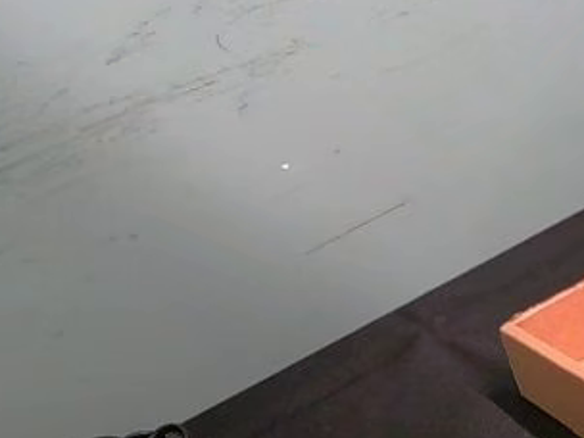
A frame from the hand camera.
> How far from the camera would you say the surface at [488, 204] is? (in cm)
80.8 centimetres
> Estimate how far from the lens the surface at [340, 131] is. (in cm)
73.5 centimetres
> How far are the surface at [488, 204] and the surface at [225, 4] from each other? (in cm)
34.3 centimetres
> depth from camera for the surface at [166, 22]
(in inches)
26.1 inches
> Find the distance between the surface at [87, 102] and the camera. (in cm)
65.6 centimetres
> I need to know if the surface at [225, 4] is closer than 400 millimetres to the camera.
No
